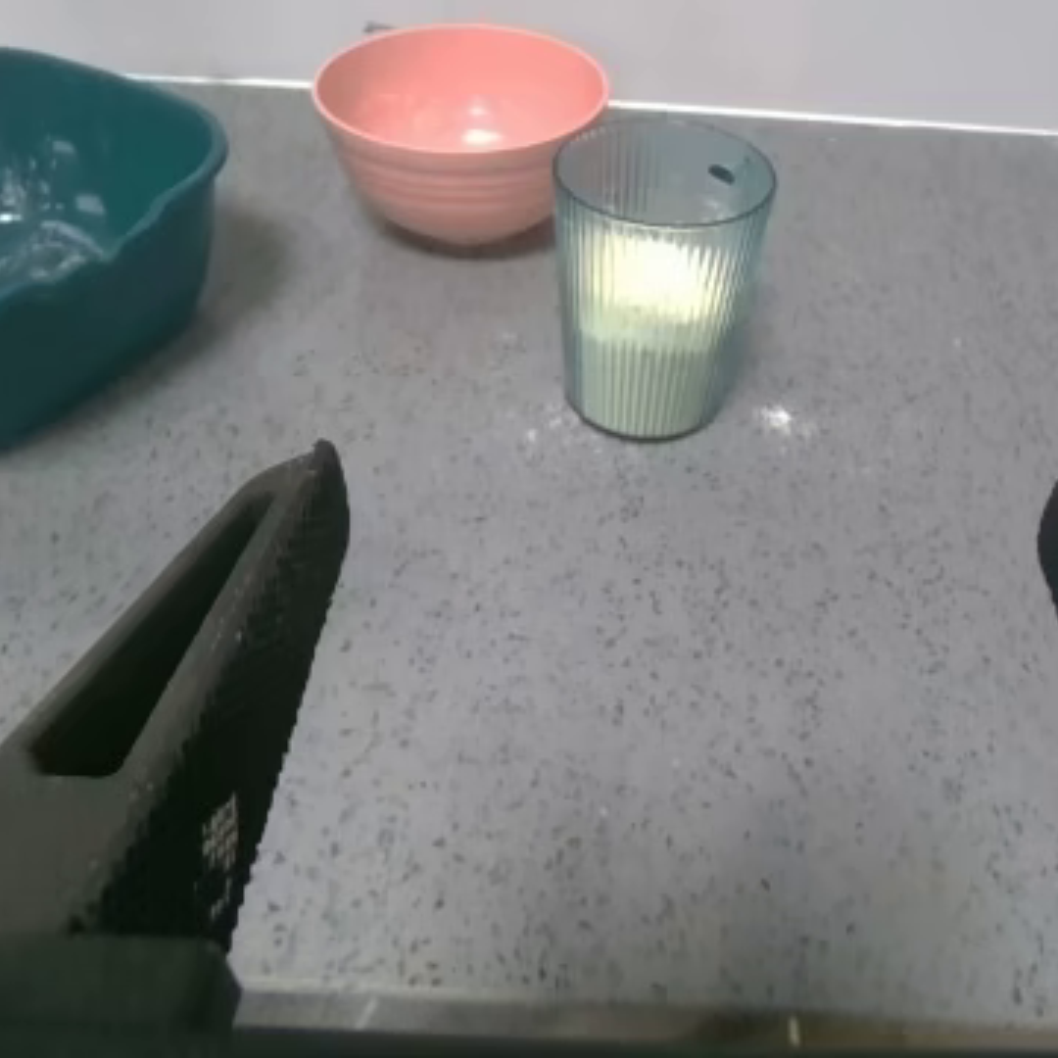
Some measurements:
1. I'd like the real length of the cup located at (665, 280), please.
about 12.9 centimeters
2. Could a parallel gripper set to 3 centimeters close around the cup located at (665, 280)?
no
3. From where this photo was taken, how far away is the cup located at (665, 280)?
about 34.8 centimeters
